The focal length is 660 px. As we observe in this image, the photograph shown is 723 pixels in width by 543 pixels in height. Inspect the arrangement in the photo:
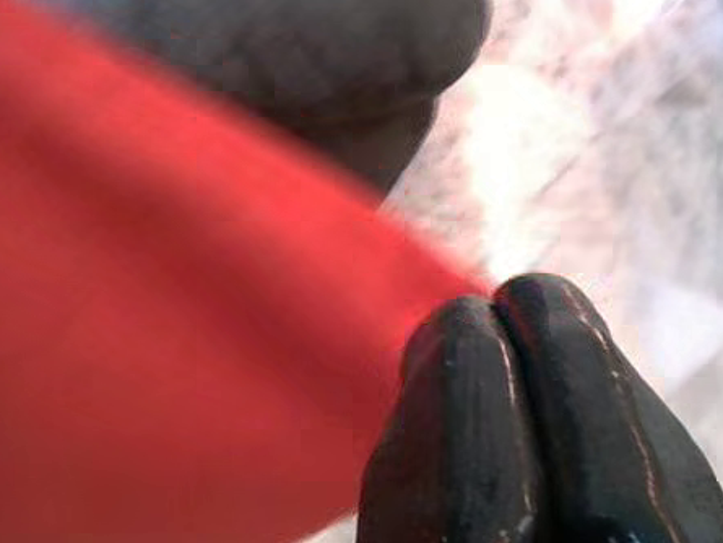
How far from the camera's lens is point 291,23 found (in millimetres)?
326

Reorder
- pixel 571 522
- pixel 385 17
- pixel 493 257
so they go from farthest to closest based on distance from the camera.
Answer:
pixel 493 257
pixel 385 17
pixel 571 522

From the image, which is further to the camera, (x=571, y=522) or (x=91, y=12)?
(x=91, y=12)

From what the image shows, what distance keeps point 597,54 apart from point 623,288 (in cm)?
45.3

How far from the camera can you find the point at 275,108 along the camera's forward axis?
34.6 cm

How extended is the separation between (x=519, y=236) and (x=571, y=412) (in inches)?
35.08

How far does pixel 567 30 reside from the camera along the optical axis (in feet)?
3.699

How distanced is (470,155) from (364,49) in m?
0.656

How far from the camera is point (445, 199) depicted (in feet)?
3.037

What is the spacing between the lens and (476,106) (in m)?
1.010

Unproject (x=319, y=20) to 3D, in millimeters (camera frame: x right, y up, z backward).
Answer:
(-20, 125, -326)

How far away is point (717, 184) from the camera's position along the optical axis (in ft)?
3.480

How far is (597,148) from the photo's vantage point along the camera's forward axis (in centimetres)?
102.9

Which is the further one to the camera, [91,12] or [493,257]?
[493,257]

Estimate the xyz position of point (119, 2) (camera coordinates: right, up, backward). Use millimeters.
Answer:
(-120, 134, -332)

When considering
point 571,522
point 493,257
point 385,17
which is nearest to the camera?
point 571,522

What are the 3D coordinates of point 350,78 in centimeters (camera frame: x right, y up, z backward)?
(-0.5, 10.1, -34.1)

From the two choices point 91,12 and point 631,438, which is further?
point 91,12

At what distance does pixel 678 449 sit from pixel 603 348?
0.54 inches

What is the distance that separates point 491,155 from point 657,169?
0.982ft

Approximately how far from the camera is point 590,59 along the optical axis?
3.647 feet

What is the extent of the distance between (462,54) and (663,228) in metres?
0.767

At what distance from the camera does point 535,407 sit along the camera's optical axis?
0.212 ft
